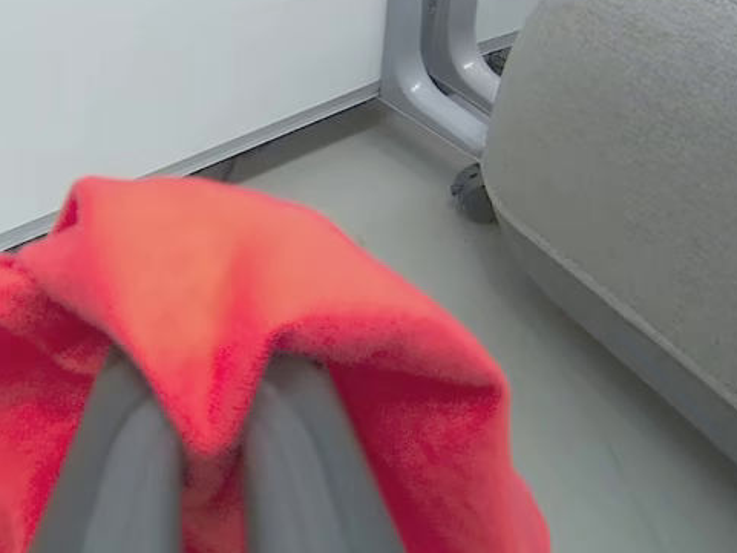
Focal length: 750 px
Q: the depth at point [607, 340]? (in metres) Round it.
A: 0.61
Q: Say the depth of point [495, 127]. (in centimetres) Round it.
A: 61
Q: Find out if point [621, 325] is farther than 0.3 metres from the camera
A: yep
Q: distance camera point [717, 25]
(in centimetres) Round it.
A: 44
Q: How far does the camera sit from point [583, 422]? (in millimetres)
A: 640
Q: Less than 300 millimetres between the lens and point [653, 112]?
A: nope
